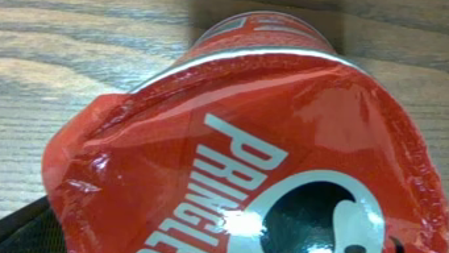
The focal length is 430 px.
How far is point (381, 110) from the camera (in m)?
0.08
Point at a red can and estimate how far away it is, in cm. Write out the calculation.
Position in the image: (244, 189)
Edge pixels: (44, 156), (427, 156)
Apparent size = 427 - 44 = 383 px
Real size ~ 7.0 cm
Depth = focal length * real size / apparent size = 430 * 7.0 / 383 = 7.9 cm
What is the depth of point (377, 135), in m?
0.07
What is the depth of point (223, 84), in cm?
7.4
